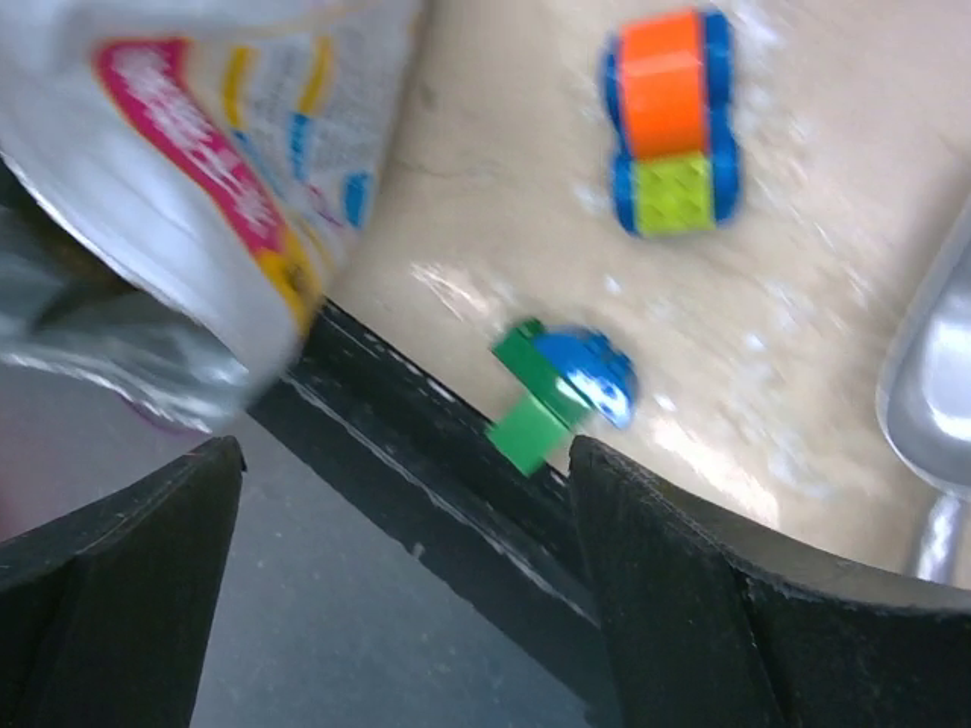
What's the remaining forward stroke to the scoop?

11.8 cm.

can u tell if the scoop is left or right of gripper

Right.

